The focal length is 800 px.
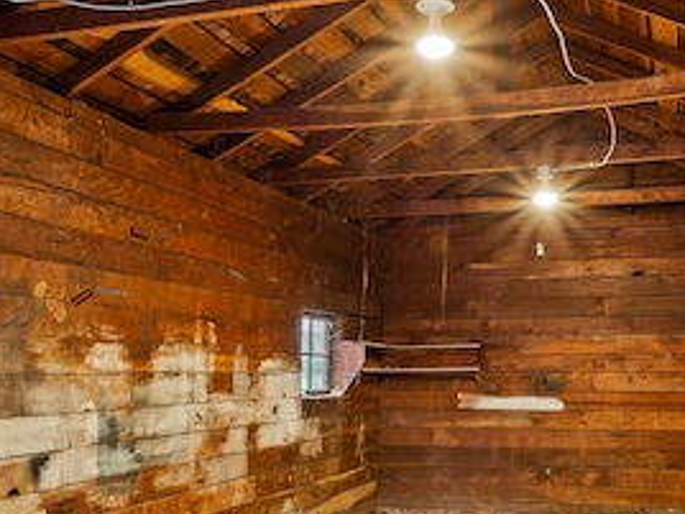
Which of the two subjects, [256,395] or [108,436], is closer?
[108,436]

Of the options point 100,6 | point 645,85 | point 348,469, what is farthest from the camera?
point 348,469

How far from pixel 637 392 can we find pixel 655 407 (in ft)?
0.62

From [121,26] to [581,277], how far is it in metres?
4.51

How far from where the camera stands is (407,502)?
22.4 ft

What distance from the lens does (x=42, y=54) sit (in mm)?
3627

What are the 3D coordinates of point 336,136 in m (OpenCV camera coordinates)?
(-0.01, -0.73, 5.21)

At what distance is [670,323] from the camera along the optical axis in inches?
245

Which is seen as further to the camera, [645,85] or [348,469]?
[348,469]

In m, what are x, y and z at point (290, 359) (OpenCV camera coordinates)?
(-0.34, 0.71, 5.54)

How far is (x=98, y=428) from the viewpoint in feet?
12.5

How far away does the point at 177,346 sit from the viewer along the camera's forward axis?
4.42m

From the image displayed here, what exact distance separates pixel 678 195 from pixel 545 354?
1.72 m

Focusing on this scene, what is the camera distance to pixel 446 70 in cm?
458

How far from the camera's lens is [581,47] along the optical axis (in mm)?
4752

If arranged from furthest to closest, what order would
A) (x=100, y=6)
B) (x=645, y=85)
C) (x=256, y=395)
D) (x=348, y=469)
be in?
(x=348, y=469) → (x=256, y=395) → (x=645, y=85) → (x=100, y=6)

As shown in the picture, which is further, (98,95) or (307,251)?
(307,251)

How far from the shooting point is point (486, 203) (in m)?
6.15

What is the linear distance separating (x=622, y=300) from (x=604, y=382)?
0.69 metres

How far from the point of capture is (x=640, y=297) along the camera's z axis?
250 inches

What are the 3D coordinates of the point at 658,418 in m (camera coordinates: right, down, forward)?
(2.56, 1.30, 6.15)

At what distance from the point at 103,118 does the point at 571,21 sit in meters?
2.41

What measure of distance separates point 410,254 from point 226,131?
3.11 meters
